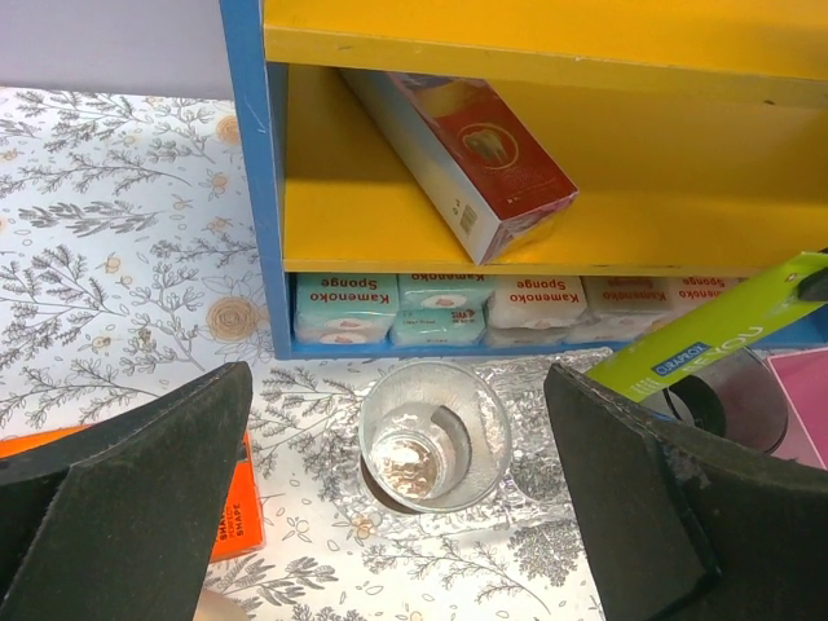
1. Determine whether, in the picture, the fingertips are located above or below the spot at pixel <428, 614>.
Above
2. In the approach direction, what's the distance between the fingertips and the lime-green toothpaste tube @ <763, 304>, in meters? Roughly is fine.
0.05
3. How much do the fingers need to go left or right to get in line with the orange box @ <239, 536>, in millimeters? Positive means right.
-100
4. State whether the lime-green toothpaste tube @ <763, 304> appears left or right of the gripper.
right
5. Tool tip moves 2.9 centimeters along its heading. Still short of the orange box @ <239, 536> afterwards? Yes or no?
No
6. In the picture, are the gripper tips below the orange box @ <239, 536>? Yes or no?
No
